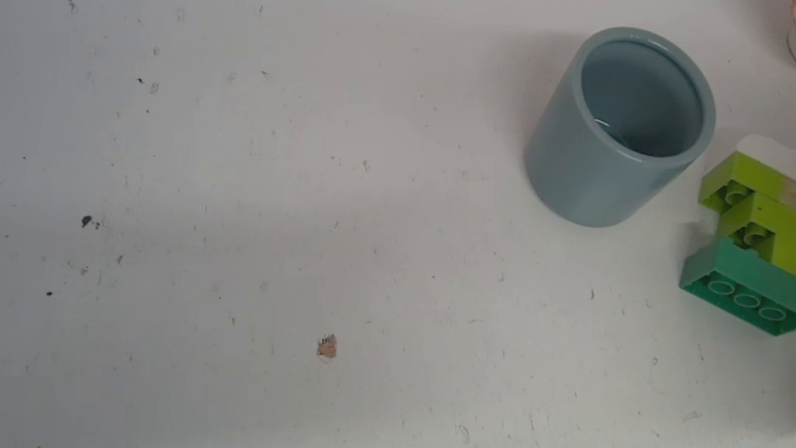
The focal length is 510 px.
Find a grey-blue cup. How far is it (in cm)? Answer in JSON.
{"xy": [649, 88], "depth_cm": 28.2}
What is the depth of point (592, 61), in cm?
26.6
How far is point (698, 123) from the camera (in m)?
0.261
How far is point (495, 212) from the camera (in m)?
0.295
